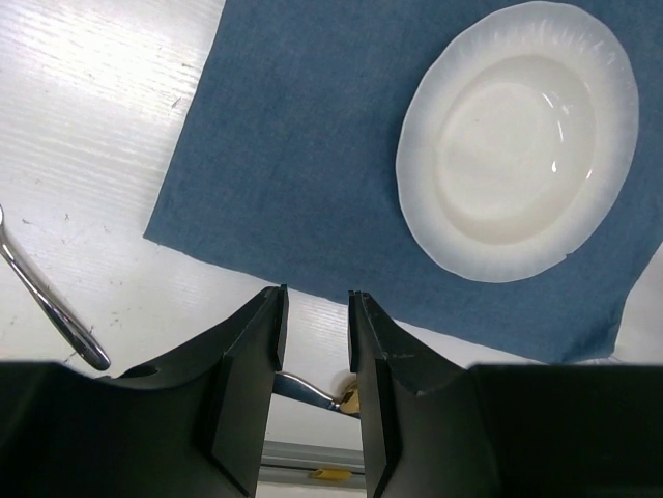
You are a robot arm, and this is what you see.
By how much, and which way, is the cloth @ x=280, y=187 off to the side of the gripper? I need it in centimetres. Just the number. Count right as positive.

-3.4

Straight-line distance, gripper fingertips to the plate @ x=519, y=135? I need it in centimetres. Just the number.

26.9

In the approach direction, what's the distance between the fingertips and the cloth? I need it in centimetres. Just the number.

15.2

